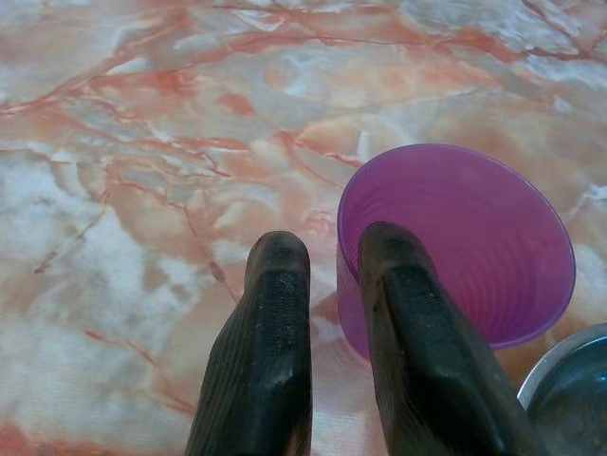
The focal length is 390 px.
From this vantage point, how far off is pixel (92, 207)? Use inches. 7.9 inches
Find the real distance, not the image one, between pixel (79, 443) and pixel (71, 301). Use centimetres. 5.9 centimetres
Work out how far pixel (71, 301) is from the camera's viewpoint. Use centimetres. 17.3 centimetres
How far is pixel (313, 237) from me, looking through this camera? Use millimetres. 213 millimetres
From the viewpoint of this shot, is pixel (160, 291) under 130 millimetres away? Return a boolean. False
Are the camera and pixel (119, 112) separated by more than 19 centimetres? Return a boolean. True
